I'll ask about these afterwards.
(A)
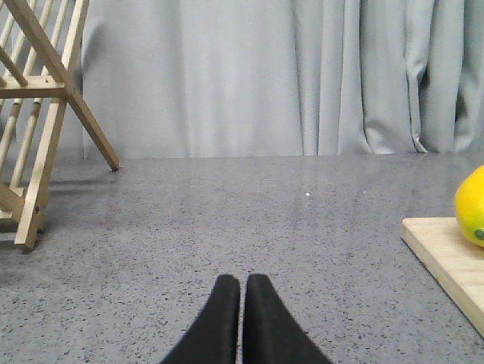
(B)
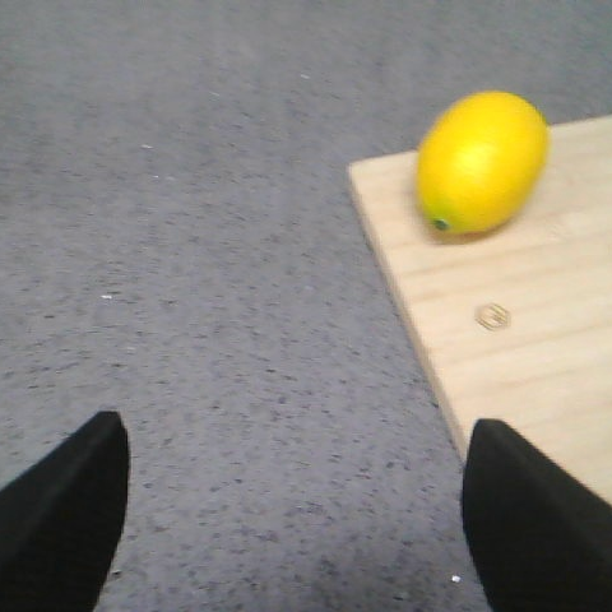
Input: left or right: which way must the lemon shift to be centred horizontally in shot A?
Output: Left.
